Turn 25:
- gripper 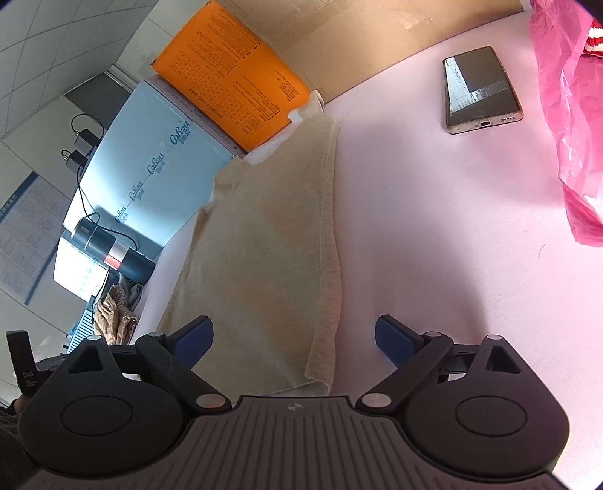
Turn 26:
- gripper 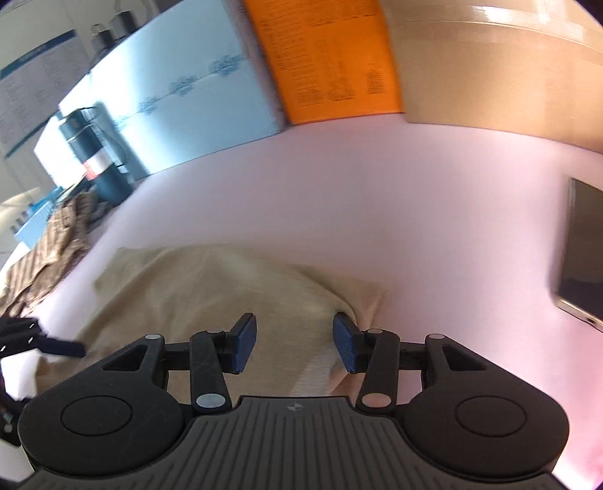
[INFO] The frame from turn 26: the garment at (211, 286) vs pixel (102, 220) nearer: garment at (211, 286)
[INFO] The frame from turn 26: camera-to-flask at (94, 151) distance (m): 0.41
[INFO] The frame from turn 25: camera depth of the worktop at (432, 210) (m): 0.17
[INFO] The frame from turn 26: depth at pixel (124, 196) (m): 0.49
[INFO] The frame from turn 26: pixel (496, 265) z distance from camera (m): 0.16
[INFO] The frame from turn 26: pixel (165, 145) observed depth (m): 0.47
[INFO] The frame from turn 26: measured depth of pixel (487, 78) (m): 0.22
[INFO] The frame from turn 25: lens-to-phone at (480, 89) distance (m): 0.18
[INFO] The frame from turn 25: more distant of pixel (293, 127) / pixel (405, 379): pixel (293, 127)
